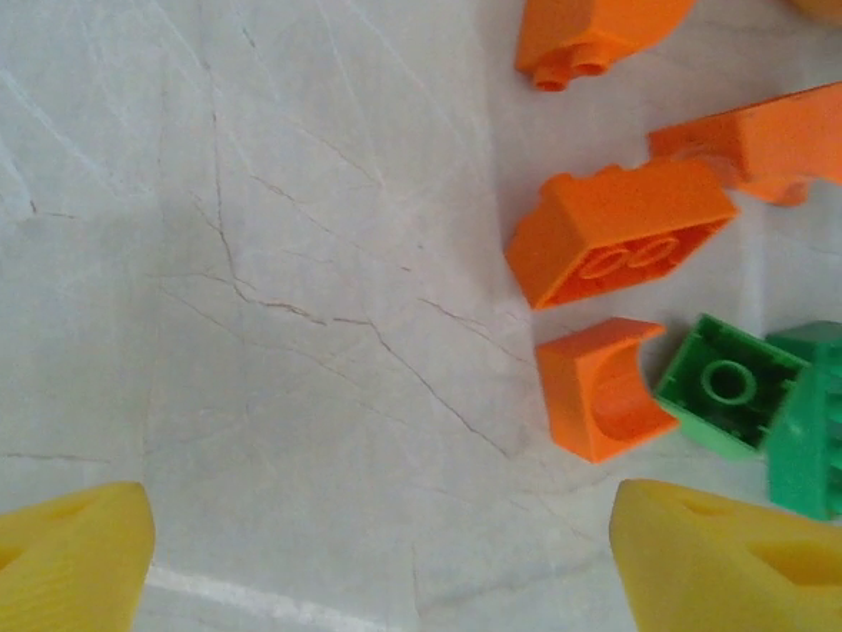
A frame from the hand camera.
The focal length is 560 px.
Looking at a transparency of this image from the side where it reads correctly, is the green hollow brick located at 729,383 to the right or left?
Right
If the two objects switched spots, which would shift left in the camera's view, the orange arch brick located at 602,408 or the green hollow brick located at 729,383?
The green hollow brick
